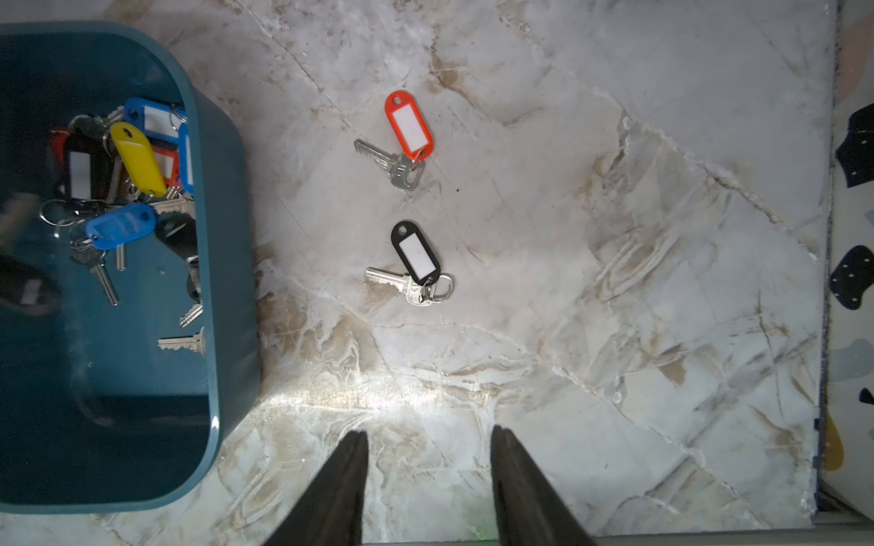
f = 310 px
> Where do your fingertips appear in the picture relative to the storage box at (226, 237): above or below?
below
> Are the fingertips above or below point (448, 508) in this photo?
above
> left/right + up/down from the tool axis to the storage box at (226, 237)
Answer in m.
left: 0.123 and up: 0.023
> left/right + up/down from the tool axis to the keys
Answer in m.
left: 0.196 and up: 0.061
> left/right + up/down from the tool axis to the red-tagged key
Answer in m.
left: 0.018 and up: 0.077
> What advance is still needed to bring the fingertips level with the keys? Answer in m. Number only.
0.149
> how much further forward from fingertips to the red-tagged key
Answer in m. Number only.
0.176
